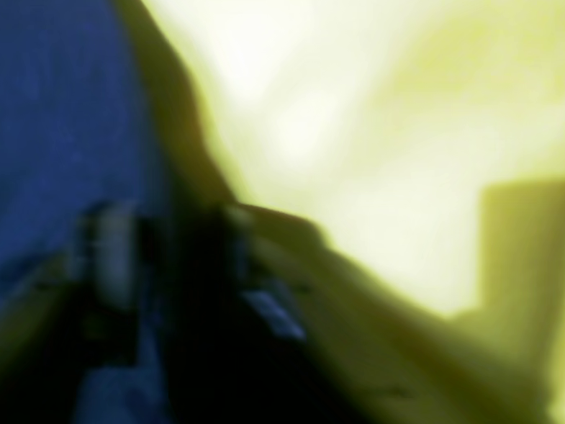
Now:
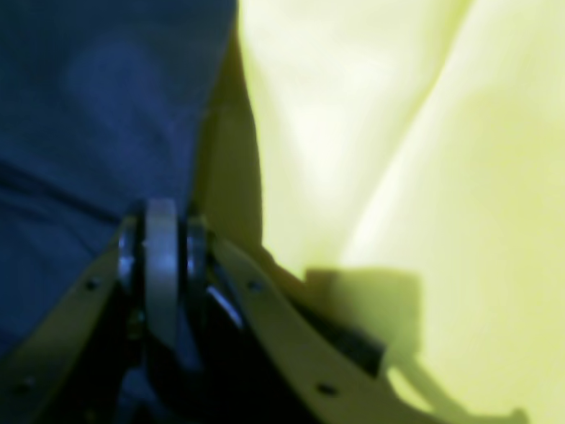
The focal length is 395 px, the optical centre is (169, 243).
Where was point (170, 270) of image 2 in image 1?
moved
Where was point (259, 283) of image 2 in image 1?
on the gripper
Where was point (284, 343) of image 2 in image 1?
on the gripper
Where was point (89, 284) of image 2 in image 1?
on the gripper
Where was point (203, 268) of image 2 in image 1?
on the gripper
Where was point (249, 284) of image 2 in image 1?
on the gripper
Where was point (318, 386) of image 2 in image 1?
on the gripper
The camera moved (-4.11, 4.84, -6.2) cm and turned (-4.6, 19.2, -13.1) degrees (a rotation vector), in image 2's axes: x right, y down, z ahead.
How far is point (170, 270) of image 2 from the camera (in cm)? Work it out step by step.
In image 1: it moved, so can't triangulate
Depth: about 9.6 cm
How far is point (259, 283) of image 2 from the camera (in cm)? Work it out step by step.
In image 1: it moves with the camera, so can't triangulate
Depth: about 8.4 cm
